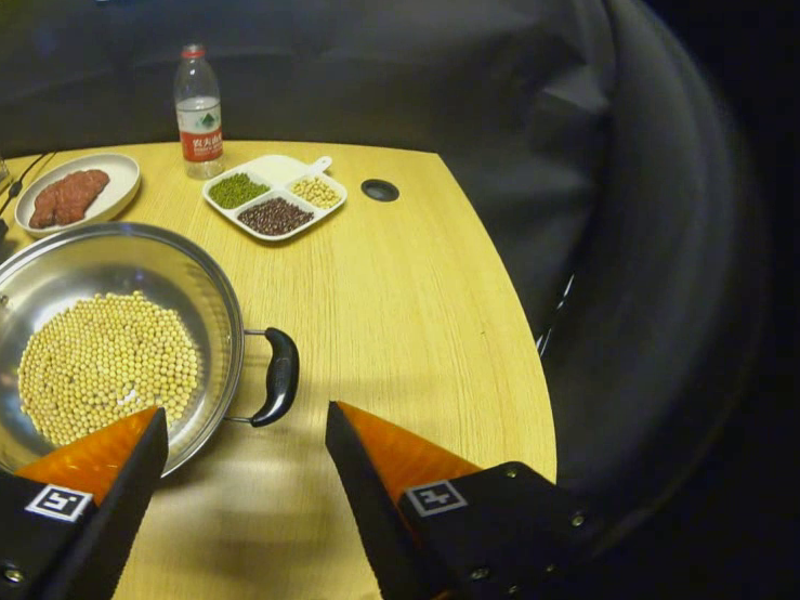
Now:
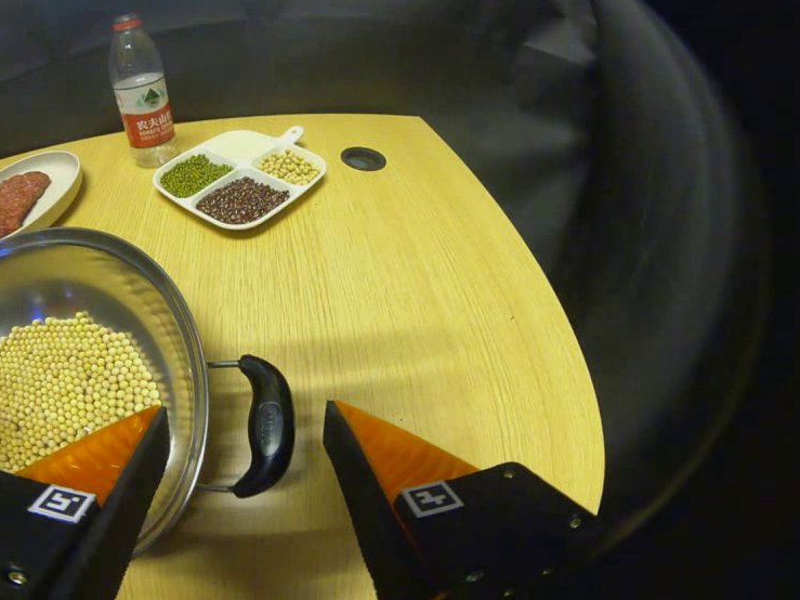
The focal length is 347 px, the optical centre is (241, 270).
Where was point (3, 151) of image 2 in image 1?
[63, 145]
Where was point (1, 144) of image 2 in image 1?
[62, 139]
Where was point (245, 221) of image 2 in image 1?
[276, 234]
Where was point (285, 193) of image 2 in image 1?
[310, 214]
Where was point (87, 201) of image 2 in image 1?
[142, 202]
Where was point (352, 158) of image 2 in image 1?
[370, 188]
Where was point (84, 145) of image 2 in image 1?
[140, 151]
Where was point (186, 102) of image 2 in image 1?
[235, 124]
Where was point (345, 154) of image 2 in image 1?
[365, 184]
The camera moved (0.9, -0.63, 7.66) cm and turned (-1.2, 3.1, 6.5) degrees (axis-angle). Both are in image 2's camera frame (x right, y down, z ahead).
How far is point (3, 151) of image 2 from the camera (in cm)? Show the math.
Same point in image 1: (63, 145)
Lens distortion: too large to triangulate
Depth by eye ≈ 50.7 cm
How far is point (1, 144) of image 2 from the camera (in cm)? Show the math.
Same point in image 1: (62, 139)
Lens distortion: too large to triangulate
Depth by eye ≈ 49.4 cm
